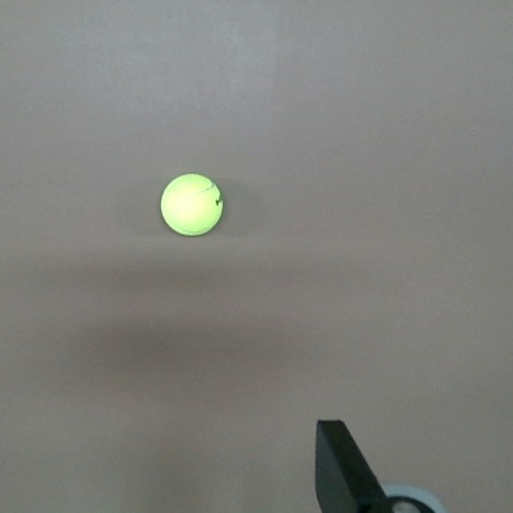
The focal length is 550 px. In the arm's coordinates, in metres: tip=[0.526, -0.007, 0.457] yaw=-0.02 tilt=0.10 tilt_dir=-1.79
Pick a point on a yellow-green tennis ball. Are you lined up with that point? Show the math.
Yellow-green tennis ball: pixel (192, 196)
Going straight down, the gripper lands at: (189, 211)
Offset right in the image ≈ 0.003 m
Offset up in the image ≈ 0.015 m
Image right, in the arm's axes = (cos(yaw), sin(yaw)) = (cos(-0.02), sin(-0.02)) = (1.000, -0.020)
Image up, in the arm's axes = (-sin(yaw), cos(yaw)) = (0.020, 1.000)
Move = offset right · image right + offset up · image up = 0.003 · (1.000, -0.020) + 0.015 · (0.020, 1.000) = (0.003, 0.015) m
New position = tip + move = (0.526, -0.007) + (0.003, 0.015) = (0.529, 0.008) m
Length of the move = √(0.003² + 0.015²) = 0.015 m
Lined up (within 0.02 m)? 0.015 < 0.02, so yes
